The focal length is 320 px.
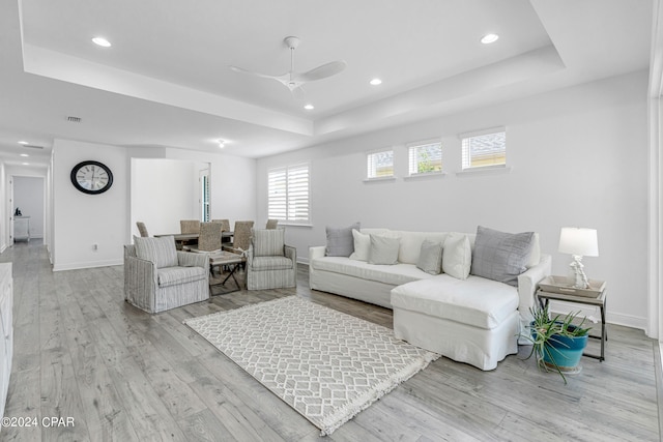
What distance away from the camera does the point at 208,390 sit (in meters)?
2.18

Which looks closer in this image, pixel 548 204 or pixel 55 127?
pixel 548 204

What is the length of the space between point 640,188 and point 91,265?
349 inches

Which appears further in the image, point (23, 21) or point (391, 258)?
point (391, 258)

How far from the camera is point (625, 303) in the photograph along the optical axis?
3.36m

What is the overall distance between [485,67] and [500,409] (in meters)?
3.47

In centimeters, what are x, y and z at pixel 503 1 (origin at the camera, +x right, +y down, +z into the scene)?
(137, -175, 255)

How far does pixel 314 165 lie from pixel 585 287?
16.8 ft

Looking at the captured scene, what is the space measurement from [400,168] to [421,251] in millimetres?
1828

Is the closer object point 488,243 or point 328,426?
point 328,426

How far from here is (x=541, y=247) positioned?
384cm

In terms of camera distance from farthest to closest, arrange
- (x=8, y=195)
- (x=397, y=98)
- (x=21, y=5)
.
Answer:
(x=8, y=195), (x=397, y=98), (x=21, y=5)

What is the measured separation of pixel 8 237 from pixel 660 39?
590 inches

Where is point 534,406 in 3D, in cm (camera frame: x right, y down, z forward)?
(127, 116, 201)

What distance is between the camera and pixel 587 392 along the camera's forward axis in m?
2.16

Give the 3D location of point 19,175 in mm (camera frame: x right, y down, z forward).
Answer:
(-10703, -1562, 10977)

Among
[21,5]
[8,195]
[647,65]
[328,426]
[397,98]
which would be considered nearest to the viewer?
[328,426]

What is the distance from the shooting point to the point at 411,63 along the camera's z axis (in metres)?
3.63

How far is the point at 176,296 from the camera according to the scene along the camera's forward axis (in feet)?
13.1

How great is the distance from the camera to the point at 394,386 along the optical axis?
87.1 inches

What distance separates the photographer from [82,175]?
254 inches

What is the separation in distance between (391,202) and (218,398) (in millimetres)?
4015

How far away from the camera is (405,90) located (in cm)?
445
